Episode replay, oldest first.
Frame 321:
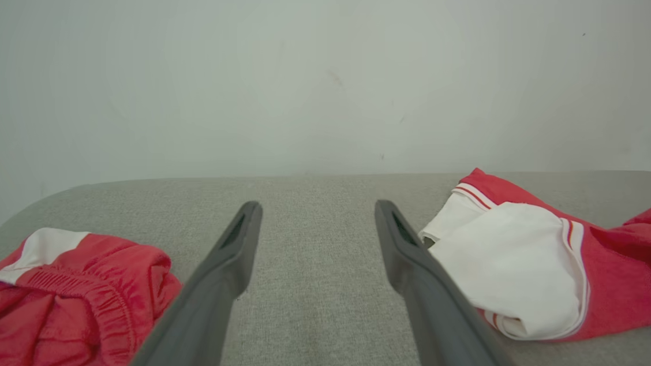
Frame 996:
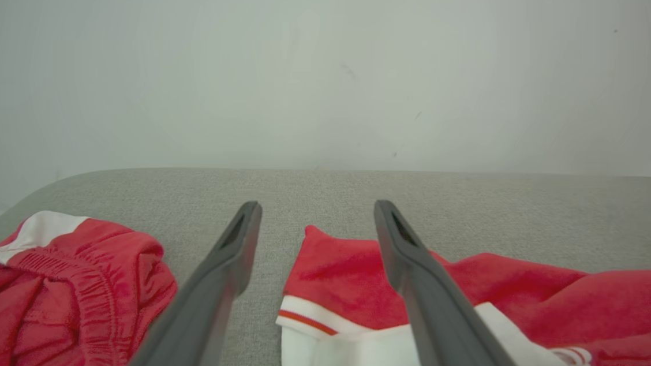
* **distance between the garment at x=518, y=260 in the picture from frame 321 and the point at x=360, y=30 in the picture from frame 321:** 46 cm
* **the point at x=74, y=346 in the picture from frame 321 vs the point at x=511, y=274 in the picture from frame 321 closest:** the point at x=74, y=346 in the picture from frame 321
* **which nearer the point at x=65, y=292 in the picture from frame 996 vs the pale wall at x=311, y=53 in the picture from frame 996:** the point at x=65, y=292 in the picture from frame 996
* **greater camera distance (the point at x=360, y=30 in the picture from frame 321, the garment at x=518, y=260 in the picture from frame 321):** the point at x=360, y=30 in the picture from frame 321
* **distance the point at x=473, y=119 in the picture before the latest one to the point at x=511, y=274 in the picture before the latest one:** 54 cm
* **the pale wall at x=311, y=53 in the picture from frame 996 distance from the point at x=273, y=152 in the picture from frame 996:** 22 cm
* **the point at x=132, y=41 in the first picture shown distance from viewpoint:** 45 cm
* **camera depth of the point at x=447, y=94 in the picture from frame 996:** 58 cm
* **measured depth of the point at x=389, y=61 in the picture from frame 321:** 55 cm
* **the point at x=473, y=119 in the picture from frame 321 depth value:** 66 cm
